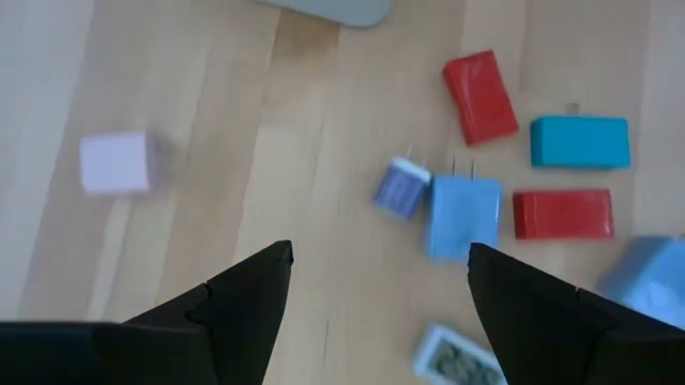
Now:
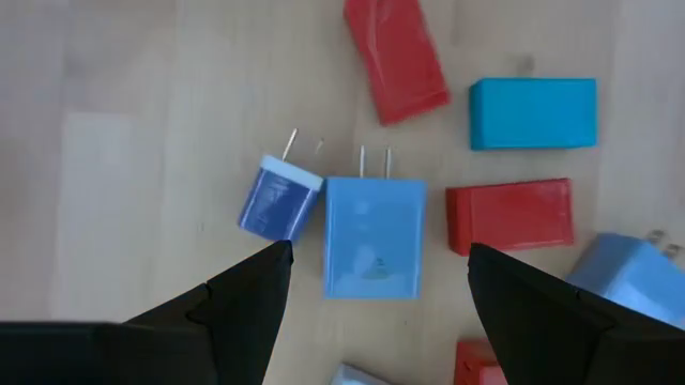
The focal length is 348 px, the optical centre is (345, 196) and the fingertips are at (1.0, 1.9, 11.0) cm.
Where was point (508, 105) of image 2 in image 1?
[561, 134]
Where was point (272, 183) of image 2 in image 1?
[397, 175]
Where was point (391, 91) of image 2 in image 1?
[477, 121]
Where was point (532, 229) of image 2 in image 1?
[581, 225]
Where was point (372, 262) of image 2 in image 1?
[464, 236]
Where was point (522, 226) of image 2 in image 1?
[573, 221]
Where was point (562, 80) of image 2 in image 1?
[601, 119]
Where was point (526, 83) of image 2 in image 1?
[573, 120]
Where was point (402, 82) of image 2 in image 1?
[485, 116]
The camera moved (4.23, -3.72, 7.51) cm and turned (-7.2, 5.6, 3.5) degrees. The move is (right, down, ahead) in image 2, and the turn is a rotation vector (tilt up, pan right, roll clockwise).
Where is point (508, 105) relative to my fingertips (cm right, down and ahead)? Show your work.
Match in image 1: (561, 134)
Lens distortion: small
Corrected for the turn = (561, 134) rotated by (7.2, -5.6, -3.5) degrees = (517, 80)
Parallax in y = 80 - 105 = -25 px
Pixels from centre = 80 - 196 = -116 px
Depth = (focal length × move down - pixels from centre × move ahead) / parallax = (348 × (-3.72) - (-116) × 7.51) / (-25) = (-1294.56 - (-871.16)) / (-25) = -423.4 / (-25) = 16.9 cm
Right of the camera = (x - centre x) × depth / focal length = (508 - 345) × 16.9 / 348 = 7.9 cm
Down from the camera = (y - centre y) × depth / focal length = (105 - 196) × 16.9 / 348 = -4.4 cm
From the fingertips = (right, down, depth) - fingertips = (7.9, -4.4, 16.9) - (1.0, 1.9, 11.0) = (6.9, -6.3, 5.9) cm
If I closed now, would that point be between the fingertips? no
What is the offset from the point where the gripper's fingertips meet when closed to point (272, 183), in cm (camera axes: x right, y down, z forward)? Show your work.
Match in image 1: (397, 175)
Lens distortion: small
Corrected for the turn = (397, 175) rotated by (7.2, -5.6, -3.5) degrees = (360, 129)
Parallax in x = 360 - 272 = 88 px
Pixels from centre = 360 - 345 = 15 px
Depth = (focal length × move right - pixels from centre × move ahead) / parallax = (348 × 4.23 - 15 × 7.51) / 88 = (1472.04 - 112.65) / 88 = 1359.39 / 88 = 15.4 cm
Right of the camera = (x - centre x) × depth / focal length = (272 - 345) × 15.4 / 348 = -3.2 cm
Down from the camera = (y - centre y) × depth / focal length = (183 - 196) × 15.4 / 348 = -0.6 cm
From the fingertips = (right, down, depth) - fingertips = (-3.2, -0.6, 15.4) - (1.0, 1.9, 11.0) = (-4.2, -2.5, 4.4) cm
If I closed now, would that point be between the fingertips? no
